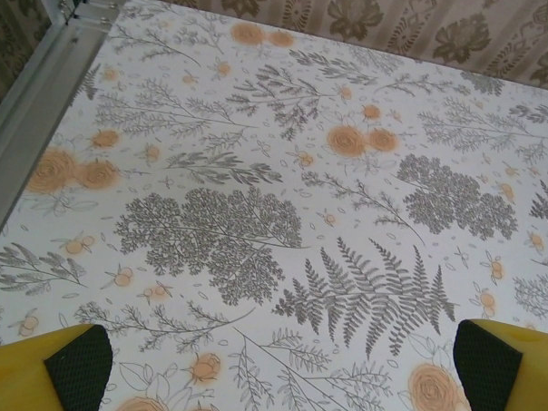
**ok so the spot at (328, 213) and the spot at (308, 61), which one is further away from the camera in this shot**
spot at (308, 61)

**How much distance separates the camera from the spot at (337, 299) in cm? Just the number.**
29.3

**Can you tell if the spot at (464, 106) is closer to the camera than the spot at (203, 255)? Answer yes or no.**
no

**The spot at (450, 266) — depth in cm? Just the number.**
32.2

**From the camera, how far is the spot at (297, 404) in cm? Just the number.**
25.3

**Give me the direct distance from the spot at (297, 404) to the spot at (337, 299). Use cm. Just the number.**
8.5

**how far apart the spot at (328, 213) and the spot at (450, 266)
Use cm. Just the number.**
12.1

